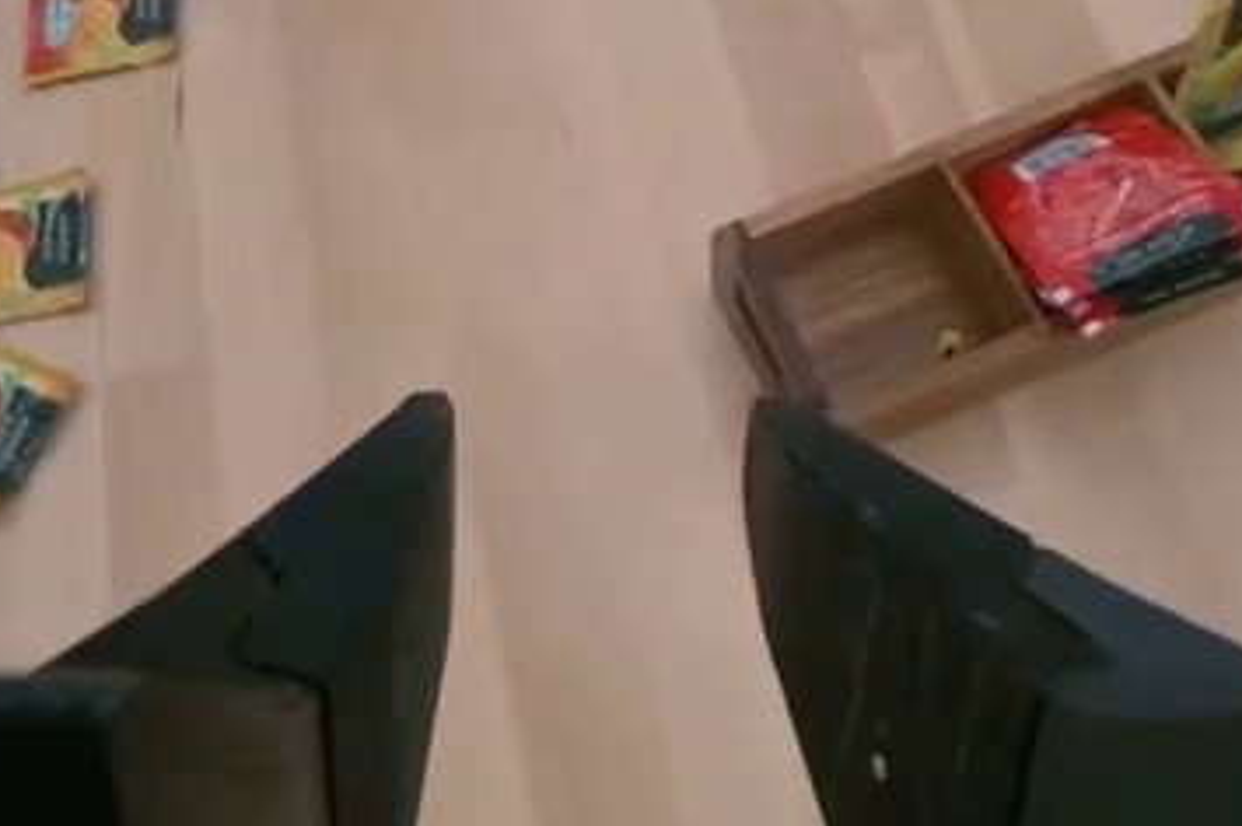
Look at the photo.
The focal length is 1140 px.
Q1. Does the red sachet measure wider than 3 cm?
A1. Yes

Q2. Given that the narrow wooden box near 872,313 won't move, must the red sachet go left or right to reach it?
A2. left

